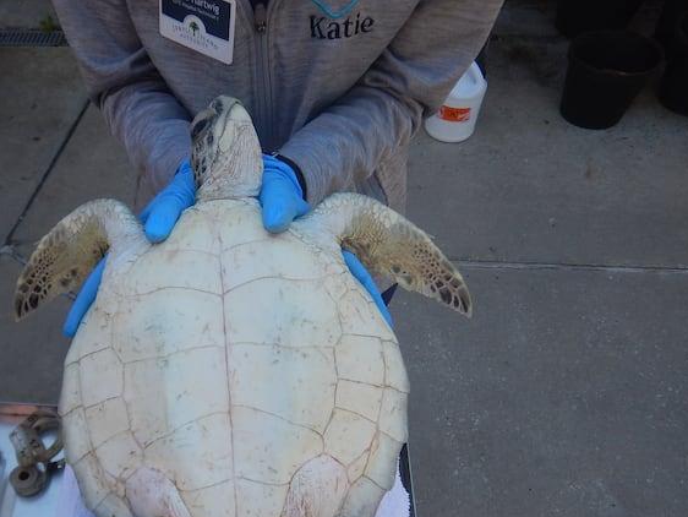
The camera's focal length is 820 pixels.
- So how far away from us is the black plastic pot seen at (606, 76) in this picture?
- about 68.2 in
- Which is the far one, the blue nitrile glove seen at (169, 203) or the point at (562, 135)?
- the point at (562, 135)
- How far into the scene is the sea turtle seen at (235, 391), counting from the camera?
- about 27.0 in
